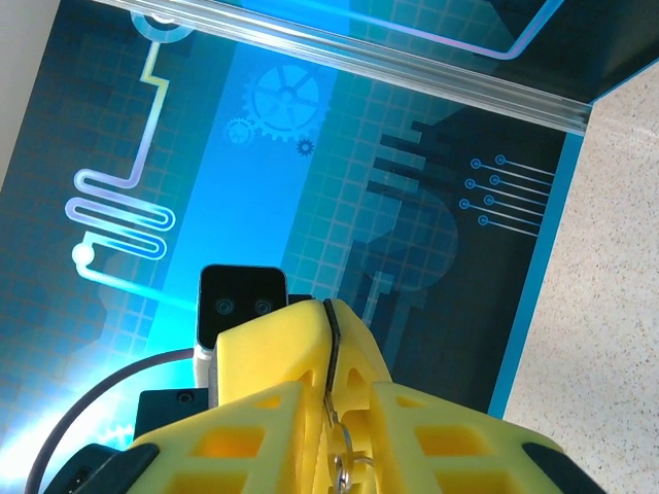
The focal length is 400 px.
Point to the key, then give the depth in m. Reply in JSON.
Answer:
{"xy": [332, 412], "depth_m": 0.100}

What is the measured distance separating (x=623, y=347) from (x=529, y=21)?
1.375ft

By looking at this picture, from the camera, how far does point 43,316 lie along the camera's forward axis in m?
0.729

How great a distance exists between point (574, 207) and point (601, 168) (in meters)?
0.066

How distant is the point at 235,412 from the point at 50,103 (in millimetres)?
885

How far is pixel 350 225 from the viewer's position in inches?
27.93

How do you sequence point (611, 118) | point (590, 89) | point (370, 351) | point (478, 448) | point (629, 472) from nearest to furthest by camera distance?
point (478, 448)
point (370, 351)
point (629, 472)
point (611, 118)
point (590, 89)

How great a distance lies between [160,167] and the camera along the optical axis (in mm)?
726

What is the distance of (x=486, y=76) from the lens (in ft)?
2.197

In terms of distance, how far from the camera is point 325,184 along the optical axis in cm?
71.3

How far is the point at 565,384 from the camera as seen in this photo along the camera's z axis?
48.1 cm

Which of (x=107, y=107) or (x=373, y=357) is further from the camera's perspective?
(x=107, y=107)

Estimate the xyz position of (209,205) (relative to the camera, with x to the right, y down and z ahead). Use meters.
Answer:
(-0.217, -0.082, 0.720)

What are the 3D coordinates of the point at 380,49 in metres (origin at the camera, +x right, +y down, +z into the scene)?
(0.085, -0.344, 0.685)

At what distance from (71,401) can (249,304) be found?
2.390 feet

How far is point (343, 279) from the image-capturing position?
2.319 feet

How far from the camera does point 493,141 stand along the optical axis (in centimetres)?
70.1

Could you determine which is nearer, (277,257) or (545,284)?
(545,284)
